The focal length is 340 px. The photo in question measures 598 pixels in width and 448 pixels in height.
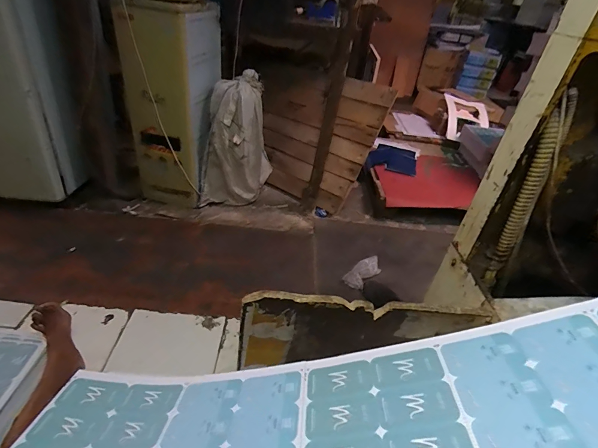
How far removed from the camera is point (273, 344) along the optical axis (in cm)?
72.0

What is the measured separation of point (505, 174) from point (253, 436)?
66.2cm

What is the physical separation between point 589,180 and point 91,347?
4.227ft

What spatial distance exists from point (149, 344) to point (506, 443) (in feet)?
3.153

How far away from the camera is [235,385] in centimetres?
53.5

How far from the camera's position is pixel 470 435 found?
375 millimetres

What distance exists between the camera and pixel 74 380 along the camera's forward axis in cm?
56.5

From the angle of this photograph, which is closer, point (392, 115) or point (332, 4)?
point (332, 4)

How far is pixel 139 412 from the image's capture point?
515 mm

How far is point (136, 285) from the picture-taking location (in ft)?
4.132

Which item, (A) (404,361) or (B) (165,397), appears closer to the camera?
(A) (404,361)

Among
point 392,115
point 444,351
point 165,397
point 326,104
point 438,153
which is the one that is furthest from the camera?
point 392,115

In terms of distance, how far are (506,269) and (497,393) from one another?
19.47 inches

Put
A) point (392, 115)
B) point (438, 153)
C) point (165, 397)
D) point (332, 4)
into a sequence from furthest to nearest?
point (392, 115) > point (438, 153) > point (332, 4) > point (165, 397)

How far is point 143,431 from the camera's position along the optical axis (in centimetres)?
48.6

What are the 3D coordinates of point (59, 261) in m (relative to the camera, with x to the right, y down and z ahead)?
(-0.870, 0.136, 1.235)

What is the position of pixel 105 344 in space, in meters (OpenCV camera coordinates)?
(-0.570, 0.353, 1.002)

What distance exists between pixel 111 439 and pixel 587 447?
56.9cm

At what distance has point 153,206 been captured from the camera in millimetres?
1581

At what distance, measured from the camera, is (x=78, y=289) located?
1.174 meters

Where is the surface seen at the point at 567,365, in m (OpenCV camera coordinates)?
(0.319, 0.169, 0.406)

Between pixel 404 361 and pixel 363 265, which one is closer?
pixel 404 361

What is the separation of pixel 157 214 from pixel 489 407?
1475 millimetres
